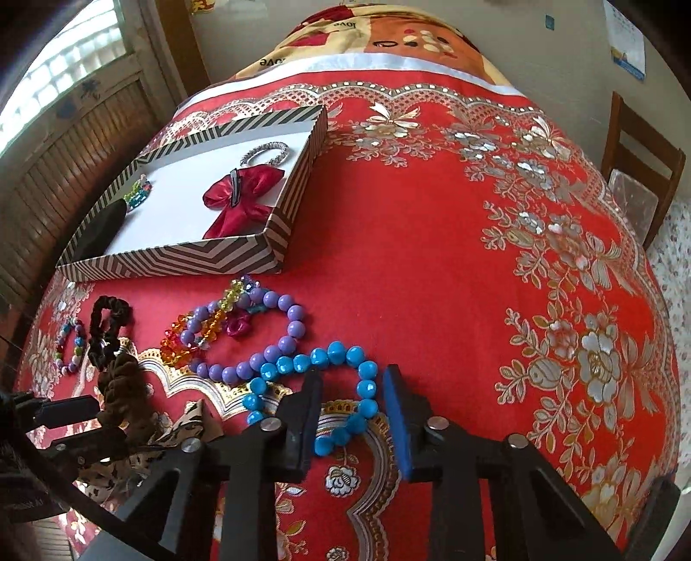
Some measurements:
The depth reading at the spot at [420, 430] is 3.0 inches.
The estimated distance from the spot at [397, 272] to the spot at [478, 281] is 2.1 inches.
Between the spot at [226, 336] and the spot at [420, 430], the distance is 4.9 inches.
